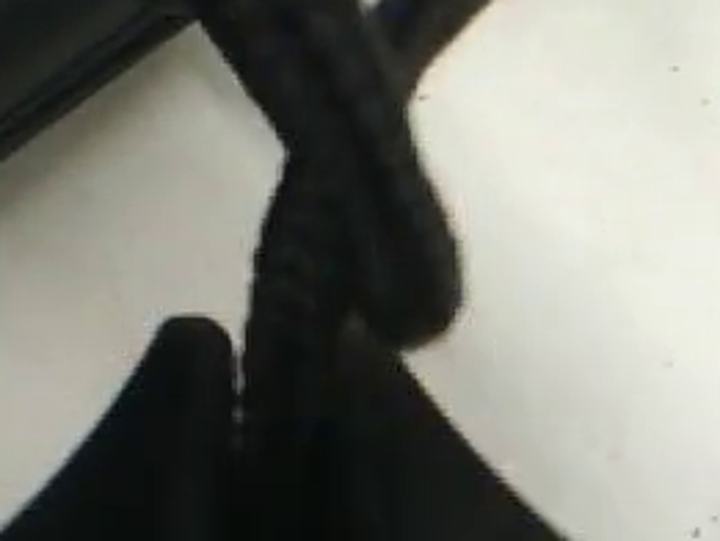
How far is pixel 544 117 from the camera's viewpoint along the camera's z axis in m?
0.212

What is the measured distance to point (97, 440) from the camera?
9.3cm

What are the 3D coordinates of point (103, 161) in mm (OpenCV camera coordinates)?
(-40, -17, 211)

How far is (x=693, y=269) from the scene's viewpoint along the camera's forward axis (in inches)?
8.48

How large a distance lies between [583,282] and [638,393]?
18mm

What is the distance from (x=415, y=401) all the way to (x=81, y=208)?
0.397 feet

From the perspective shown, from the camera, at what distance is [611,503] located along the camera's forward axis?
21.8 centimetres

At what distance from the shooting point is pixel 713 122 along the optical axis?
0.213m

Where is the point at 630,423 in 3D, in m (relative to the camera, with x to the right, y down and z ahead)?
(0.041, 0.023, 0.217)

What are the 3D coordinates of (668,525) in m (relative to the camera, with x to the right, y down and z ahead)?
(0.046, 0.038, 0.219)

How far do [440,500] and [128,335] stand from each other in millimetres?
132

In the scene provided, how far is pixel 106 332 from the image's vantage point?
213 mm

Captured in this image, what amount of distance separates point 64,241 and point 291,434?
11.3cm

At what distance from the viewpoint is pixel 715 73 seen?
0.213 m

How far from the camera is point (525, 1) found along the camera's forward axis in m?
0.211

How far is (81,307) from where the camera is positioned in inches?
8.37

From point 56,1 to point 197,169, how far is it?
0.214 ft

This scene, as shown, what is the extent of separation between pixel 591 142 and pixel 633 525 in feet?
0.191
